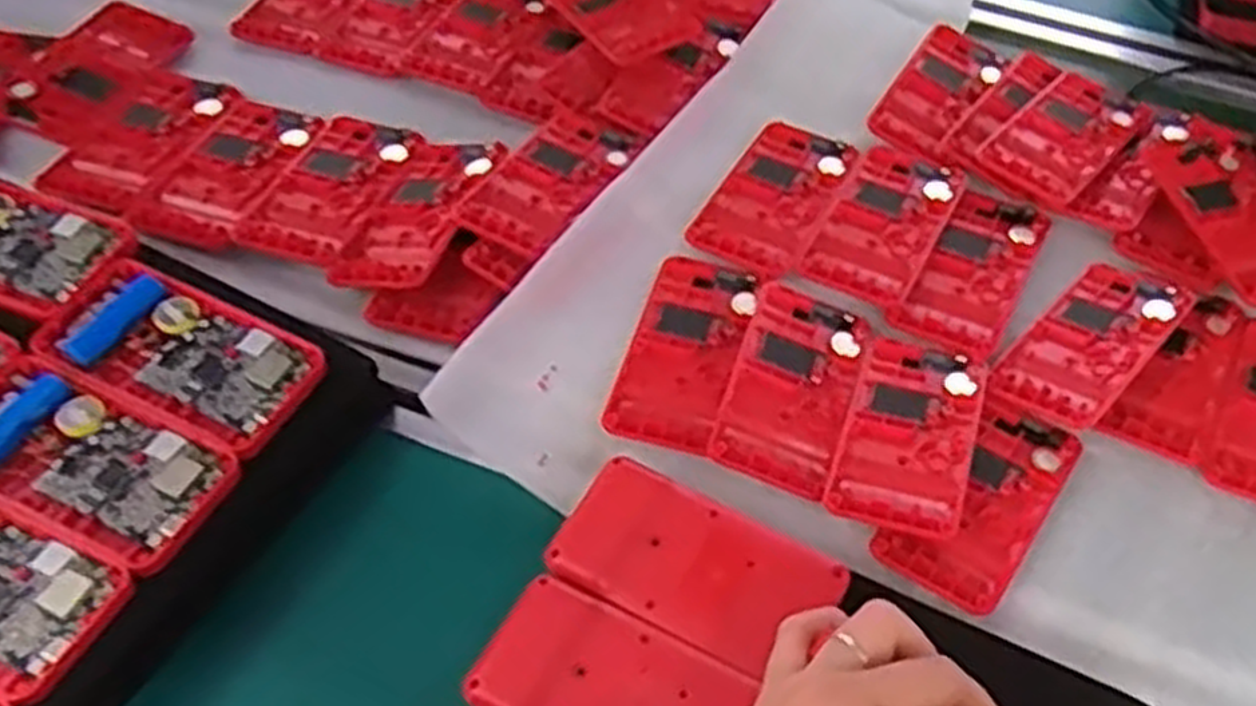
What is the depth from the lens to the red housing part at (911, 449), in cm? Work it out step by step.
Edges: (934, 350), (883, 528)
Physical size parallel to the image plane ≈ 9.0 cm
Size in the image = √((934 − 883)² + (528 − 350)²) = 185 px
Focal length ≈ 1070 px
Distance = focal length × physical size / size in the image = 1070 × 9.0 / 185 = 52.1 cm
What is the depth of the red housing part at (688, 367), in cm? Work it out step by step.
Edges: (711, 262), (650, 444)
Physical size parallel to the image plane ≈ 9.6 cm
Size in the image = √((711 − 650)² + (444 − 262)²) = 192 px
Distance = focal length × physical size / size in the image = 1070 × 9.6 / 192 = 53.5 cm
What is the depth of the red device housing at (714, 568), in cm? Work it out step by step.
Edges: (593, 479), (836, 606)
Physical size parallel to the image plane ≈ 11.7 cm
Size in the image = √((836 − 593)² + (606 − 479)²) = 274 px
Distance = focal length × physical size / size in the image = 1070 × 11.7 / 274 = 45.7 cm
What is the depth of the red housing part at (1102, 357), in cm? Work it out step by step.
Edges: (1145, 278), (1029, 414)
Physical size parallel to the image plane ≈ 9.3 cm
Size in the image = √((1145 − 1029)² + (414 − 278)²) = 179 px
Distance = focal length × physical size / size in the image = 1070 × 9.3 / 179 = 55.6 cm
